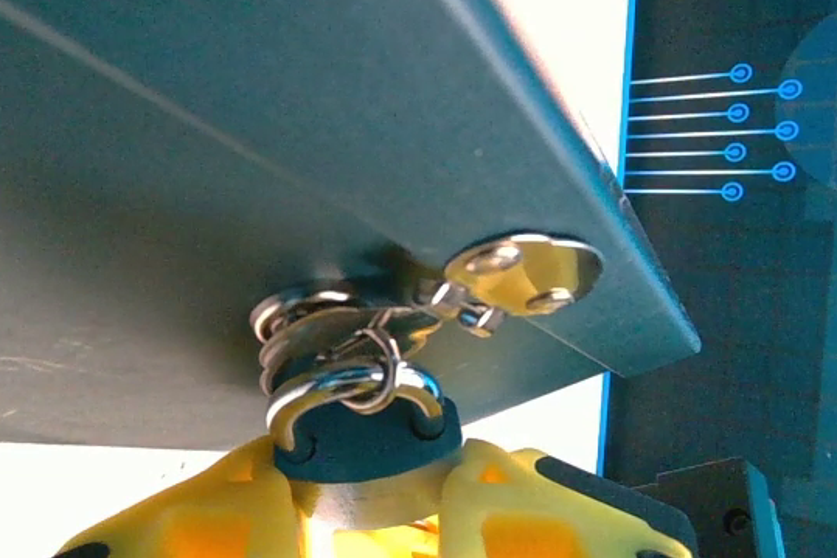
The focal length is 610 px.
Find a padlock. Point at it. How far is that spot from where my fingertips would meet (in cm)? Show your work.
Where the fingertips would meet: at (369, 481), depth ~ 9.3 cm
Padlock: at (365, 439), depth ~ 8.2 cm
Forward = object depth - fingertip depth = 8.2 - 9.3 = -1.1 cm
Right of the fingertips ~ -0.1 cm
Down from the fingertips ~ -1.0 cm
Total distance = sqrt(forward**2 + right**2 + down**2) = sqrt((-1.1)**2 + (-0.1)**2 + (-1.0)**2) = 1.5 cm
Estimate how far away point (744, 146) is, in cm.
55.9
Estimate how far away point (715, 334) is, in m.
0.57
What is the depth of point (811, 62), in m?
0.53
